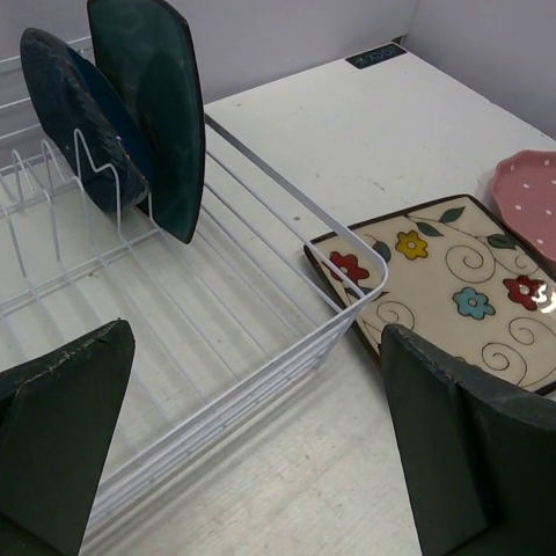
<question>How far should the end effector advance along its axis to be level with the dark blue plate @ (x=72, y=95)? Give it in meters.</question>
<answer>0.25</answer>
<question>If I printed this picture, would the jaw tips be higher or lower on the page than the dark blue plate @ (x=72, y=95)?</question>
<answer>lower</answer>
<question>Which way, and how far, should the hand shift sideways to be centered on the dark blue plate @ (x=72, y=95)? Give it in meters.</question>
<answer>0.15 left</answer>
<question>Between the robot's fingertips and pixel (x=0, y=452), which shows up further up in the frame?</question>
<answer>the robot's fingertips</answer>
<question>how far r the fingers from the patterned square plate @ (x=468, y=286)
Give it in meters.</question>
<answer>0.34</answer>
